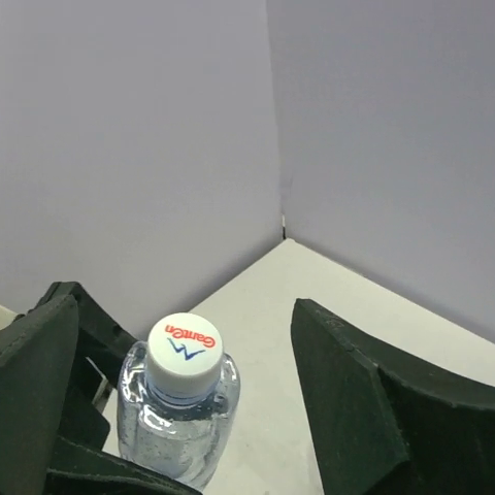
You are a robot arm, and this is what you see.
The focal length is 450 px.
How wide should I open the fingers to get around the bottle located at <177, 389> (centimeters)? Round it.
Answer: Probably around 6 cm.
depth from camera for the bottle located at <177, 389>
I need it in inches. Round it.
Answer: The depth is 7 in.
